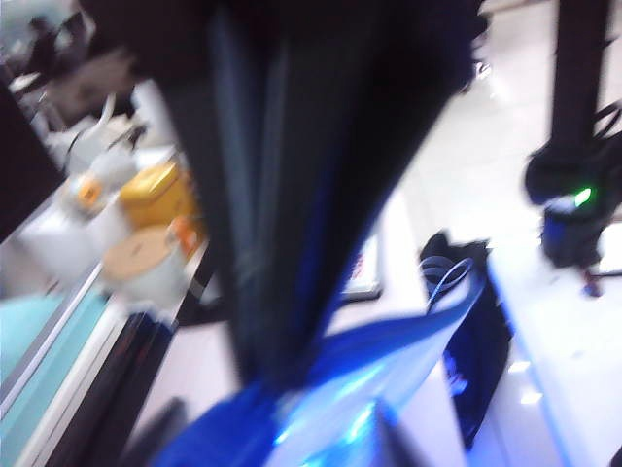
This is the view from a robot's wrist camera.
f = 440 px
Input: Quick one: depth of point x=198, y=39?
Output: 0.085 m
Input: Roughly how far is point x=386, y=152 from point x=25, y=108 in the actual scene?
Output: 0.582 m
Input: dist point x=198, y=39 to point x=582, y=320?
Output: 0.504 m
Input: How far back from the lens is point x=582, y=320?
Output: 0.468 m
